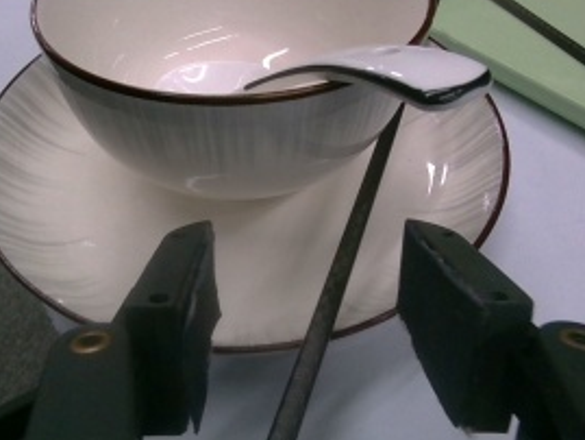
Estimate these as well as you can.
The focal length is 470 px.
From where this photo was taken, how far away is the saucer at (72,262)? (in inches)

5.8 inches

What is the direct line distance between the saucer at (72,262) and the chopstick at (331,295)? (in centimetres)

8.4 centimetres

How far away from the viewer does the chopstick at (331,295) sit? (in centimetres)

12.6 centimetres

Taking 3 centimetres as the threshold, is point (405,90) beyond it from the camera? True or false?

true

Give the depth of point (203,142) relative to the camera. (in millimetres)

111 millimetres

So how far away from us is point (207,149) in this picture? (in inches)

4.4 inches

